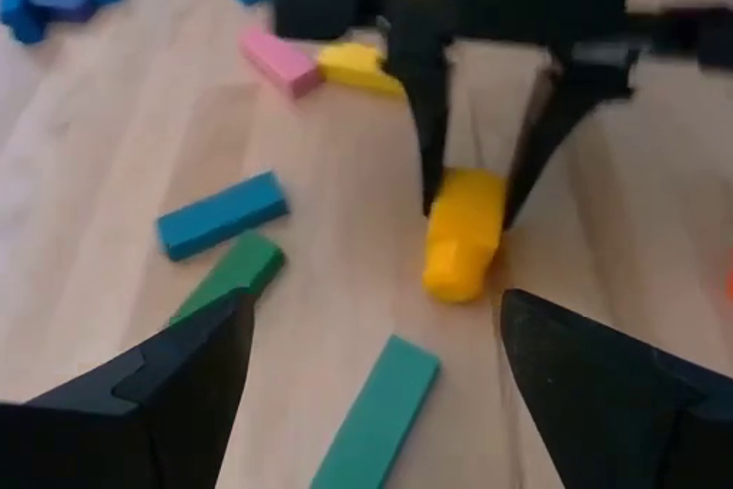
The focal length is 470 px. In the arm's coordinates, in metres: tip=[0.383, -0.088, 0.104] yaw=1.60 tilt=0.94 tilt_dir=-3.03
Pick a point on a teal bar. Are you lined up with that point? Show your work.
Teal bar: at (373, 412)
Where the gripper would land, going straight down: (388, 413)
Offset right in the picture: about -0.007 m
Offset up in the picture: about 0.001 m
Picture right, in the arm's axes = (cos(yaw), sin(yaw)) = (cos(1.60), sin(1.60)) = (-0.029, 1.000)
Picture up, in the arm's axes = (-sin(yaw), cos(yaw)) = (-1.000, -0.029)
Move = offset right * picture right + offset up * picture up = -0.007 * (-0.029, 1.000) + 0.001 * (-1.000, -0.029) = (-0.001, -0.007) m
Goal = tip + move = (0.383, -0.088) + (-0.001, -0.007) = (0.382, -0.095) m
Length of the move = sqrt((-0.001)^2 + (-0.007)^2) = 0.007 m
Lined up (within 0.02 m)? 0.007 < 0.02, so yes
